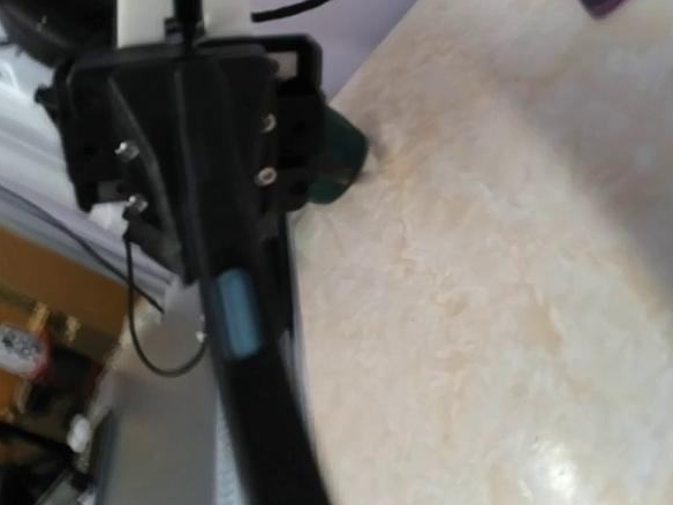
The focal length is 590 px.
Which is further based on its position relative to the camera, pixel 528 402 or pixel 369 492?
pixel 369 492

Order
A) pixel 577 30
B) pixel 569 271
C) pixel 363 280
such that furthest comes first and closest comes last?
pixel 363 280 > pixel 577 30 > pixel 569 271

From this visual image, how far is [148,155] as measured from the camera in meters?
0.171

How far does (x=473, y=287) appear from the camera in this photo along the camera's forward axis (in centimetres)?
34.2

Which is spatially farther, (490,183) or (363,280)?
(363,280)

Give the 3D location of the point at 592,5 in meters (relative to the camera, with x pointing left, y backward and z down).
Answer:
(-0.167, -0.350, -0.161)

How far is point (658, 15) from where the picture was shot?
308 millimetres

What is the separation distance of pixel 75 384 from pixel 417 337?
79.0cm

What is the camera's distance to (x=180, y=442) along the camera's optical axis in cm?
58.1

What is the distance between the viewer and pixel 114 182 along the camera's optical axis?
0.225m

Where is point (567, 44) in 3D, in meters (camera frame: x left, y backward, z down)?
(-0.155, -0.367, -0.139)

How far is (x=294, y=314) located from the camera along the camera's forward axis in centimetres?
50.8

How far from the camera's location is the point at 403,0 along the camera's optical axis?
0.624 m

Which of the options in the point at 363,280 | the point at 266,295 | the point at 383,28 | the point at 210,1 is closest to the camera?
the point at 266,295

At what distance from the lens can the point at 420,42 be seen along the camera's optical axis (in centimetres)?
55.1

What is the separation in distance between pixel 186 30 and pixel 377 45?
1.606 feet

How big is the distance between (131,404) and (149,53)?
67.2 centimetres

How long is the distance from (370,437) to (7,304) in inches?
282.26

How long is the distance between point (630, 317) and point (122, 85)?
0.748 feet

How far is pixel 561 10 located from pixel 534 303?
0.740ft

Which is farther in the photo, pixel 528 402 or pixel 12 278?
pixel 12 278

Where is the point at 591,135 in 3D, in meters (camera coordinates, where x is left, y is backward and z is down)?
(-0.145, -0.316, -0.066)

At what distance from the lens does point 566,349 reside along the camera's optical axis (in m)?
0.269
